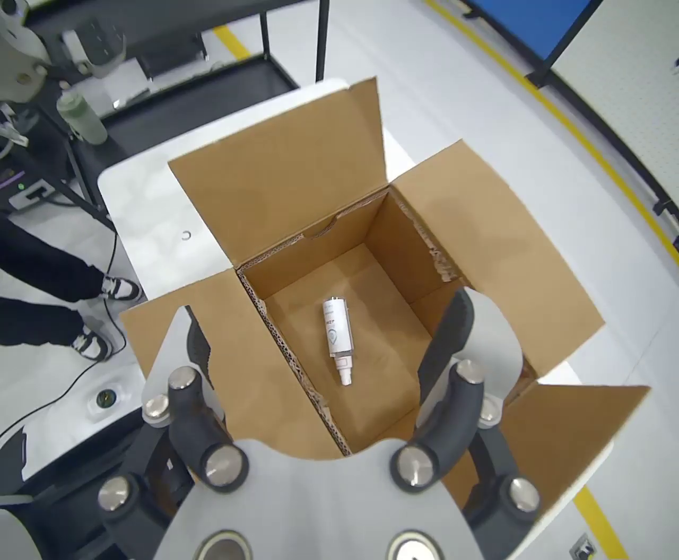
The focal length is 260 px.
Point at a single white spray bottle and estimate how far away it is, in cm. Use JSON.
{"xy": [337, 332], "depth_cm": 39.8}
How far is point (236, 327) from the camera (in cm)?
27.3
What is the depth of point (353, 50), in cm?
157.8
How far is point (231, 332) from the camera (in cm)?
27.0
